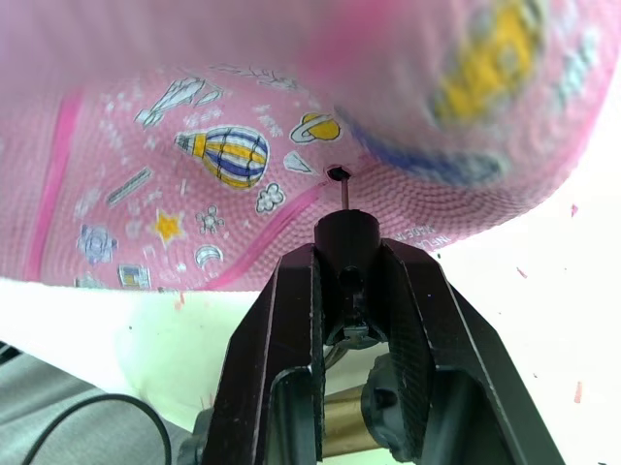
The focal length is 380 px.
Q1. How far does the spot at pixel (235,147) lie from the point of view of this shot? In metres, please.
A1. The camera is 0.12 metres from the spot at pixel (235,147).

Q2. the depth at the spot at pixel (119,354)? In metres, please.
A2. Close to 0.36 metres.

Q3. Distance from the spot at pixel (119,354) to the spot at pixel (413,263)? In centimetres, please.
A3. About 36 centimetres.

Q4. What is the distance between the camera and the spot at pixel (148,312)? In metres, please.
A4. Close to 0.31 metres.

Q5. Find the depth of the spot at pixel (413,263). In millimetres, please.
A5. About 79 millimetres from the camera.

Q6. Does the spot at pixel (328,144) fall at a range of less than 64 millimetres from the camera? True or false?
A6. False

